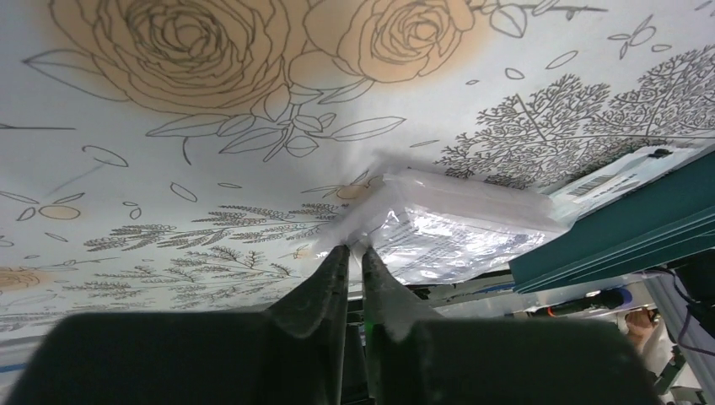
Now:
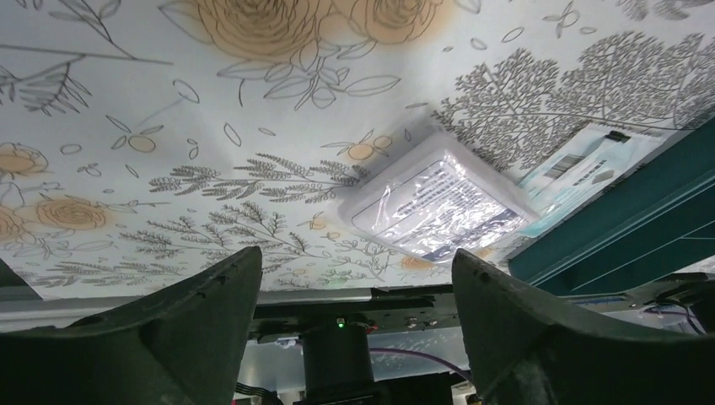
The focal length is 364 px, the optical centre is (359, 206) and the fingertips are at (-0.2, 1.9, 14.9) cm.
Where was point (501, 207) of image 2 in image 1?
[507, 236]
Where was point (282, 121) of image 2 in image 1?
[249, 174]
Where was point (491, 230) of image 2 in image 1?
[499, 255]
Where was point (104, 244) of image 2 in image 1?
[45, 297]
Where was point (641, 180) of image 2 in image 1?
[661, 190]
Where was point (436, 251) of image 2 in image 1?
[437, 278]
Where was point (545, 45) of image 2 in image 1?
[602, 68]
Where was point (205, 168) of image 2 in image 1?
[155, 225]
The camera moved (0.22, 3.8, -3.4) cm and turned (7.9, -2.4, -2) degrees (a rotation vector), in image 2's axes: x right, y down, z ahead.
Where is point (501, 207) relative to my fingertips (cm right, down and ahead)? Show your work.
In image 1: (507, 236)
Lens distortion: small
Without the rotation = (507, 236) rotated by (-7.9, 2.4, 2) degrees = (527, 294)
Shift in y = 294 − 207 = 87 px
Pixels from centre = 294 − 206 = 88 px
Depth = (focal length × move down − pixels from centre × move ahead) / shift = (364 × 3.8 − 88 × (-3.4)) / 87 = (1383.2 − (-299.2)) / 87 = 1682.4 / 87 = 19.3 cm
Right of the camera = (x − centre x) × depth / focal length = (501 − 359) × 19.3 / 364 = 7.5 cm
Down from the camera = (y − centre y) × depth / focal length = (207 − 206) × 19.3 / 364 = 0.1 cm
Offset = (right, down, depth) − fingertips = (7.5, 0.1, 19.3) − (-0.2, 1.9, 14.9) = (7.7, -1.8, 4.4) cm
If I closed now, would that point be between the fingertips? no
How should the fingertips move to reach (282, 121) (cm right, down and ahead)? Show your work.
In image 1: (249, 174)
Lens distortion: small
Without the rotation = (249, 174) rotated by (-7.9, 2.4, 2) degrees = (266, 221)
Shift in y = 221 − 121 = 100 px
Pixels from centre = 221 − 206 = 15 px
Depth = (focal length × move down − pixels from centre × move ahead) / shift = (364 × 3.8 − 15 × (-3.4)) / 100 = (1383.2 − (-51)) / 100 = 1434.2 / 100 = 14.3 cm
Right of the camera = (x − centre x) × depth / focal length = (282 − 359) × 14.3 / 364 = -3.0 cm
Down from the camera = (y − centre y) × depth / focal length = (121 − 206) × 14.3 / 364 = -3.3 cm
Offset = (right, down, depth) − fingertips = (-3.0, -3.3, 14.3) − (-0.2, 1.9, 14.9) = (-2.8, -5.2, -0.6) cm
If I closed now, would that point be between the fingertips? no
